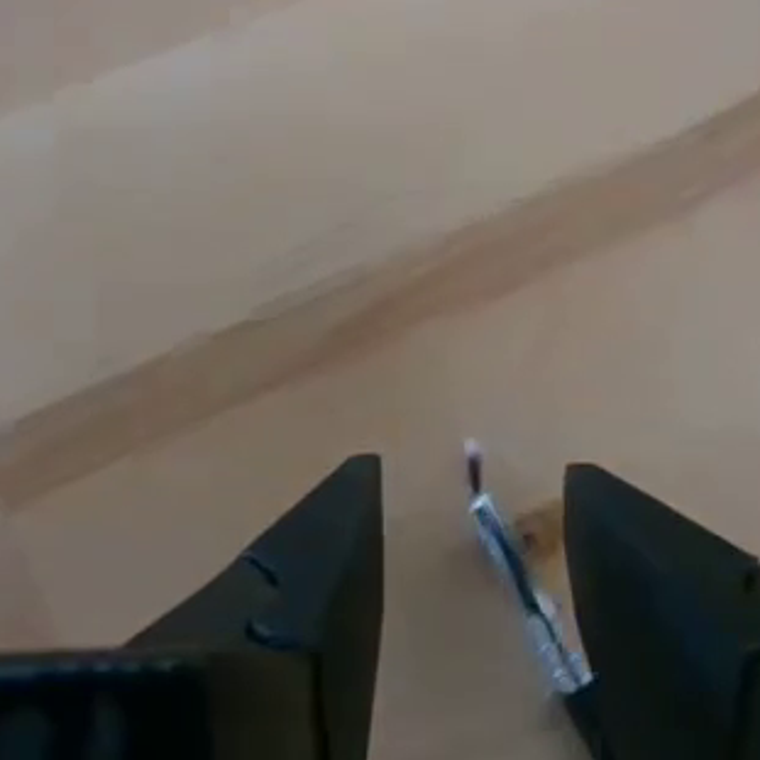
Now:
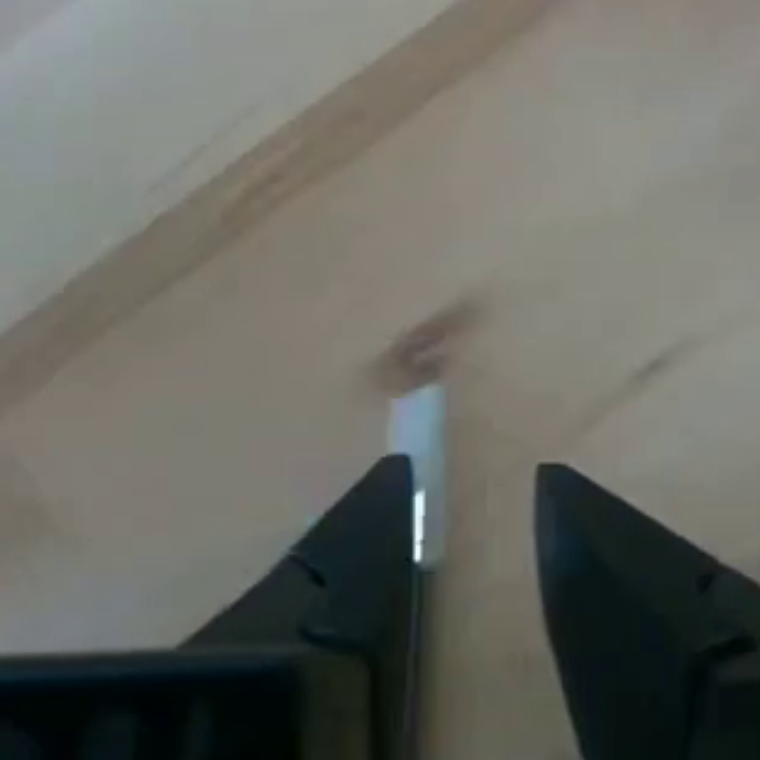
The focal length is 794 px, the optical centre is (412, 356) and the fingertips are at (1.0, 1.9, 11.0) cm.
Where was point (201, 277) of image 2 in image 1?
[287, 398]
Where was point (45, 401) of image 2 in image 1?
[70, 502]
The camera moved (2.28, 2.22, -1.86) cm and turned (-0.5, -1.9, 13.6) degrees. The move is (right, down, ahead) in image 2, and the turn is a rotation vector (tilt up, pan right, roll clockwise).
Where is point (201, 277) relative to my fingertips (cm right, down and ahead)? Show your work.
Same point in image 1: (287, 398)
Lens distortion: small
Corrected for the turn = (287, 398) rotated by (0.5, 1.9, -13.6) degrees = (326, 416)
Parallax in y = 416 − 277 = 139 px
Pixels from centre = 416 − 356 = 60 px
Depth = (focal length × move down − pixels from centre × move ahead) / parallax = (794 × 2.22 − 60 × (-1.86)) / 139 = (1762.68 − (-111.6)) / 139 = 1874.28 / 139 = 13.5 cm
Right of the camera = (x − centre x) × depth / focal length = (201 − 412) × 13.5 / 794 = -3.6 cm
Down from the camera = (y − centre y) × depth / focal length = (277 − 356) × 13.5 / 794 = -1.3 cm
From the fingertips = (right, down, depth) − fingertips = (-3.6, -1.3, 13.5) − (1.0, 1.9, 11.0) = (-4.6, -3.2, 2.5) cm
Would the fingertips close on that exact spot? no
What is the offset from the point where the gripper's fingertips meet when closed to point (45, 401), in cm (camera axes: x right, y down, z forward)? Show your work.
Same point in image 1: (70, 502)
Lens distortion: small
Corrected for the turn = (70, 502) rotated by (0.5, 1.9, -13.6) degrees = (143, 565)
Parallax in y = 565 − 401 = 164 px
Pixels from centre = 565 − 356 = 209 px
Depth = (focal length × move down − pixels from centre × move ahead) / parallax = (794 × 2.22 − 209 × (-1.86)) / 164 = (1762.68 − (-388.74)) / 164 = 2151.42 / 164 = 13.1 cm
Right of the camera = (x − centre x) × depth / focal length = (45 − 412) × 13.1 / 794 = -6.1 cm
Down from the camera = (y − centre y) × depth / focal length = (401 − 356) × 13.1 / 794 = 0.7 cm
From the fingertips = (right, down, depth) − fingertips = (-6.1, 0.7, 13.1) − (1.0, 1.9, 11.0) = (-7.1, -1.2, 2.1) cm
Would the fingertips close on that exact spot? no
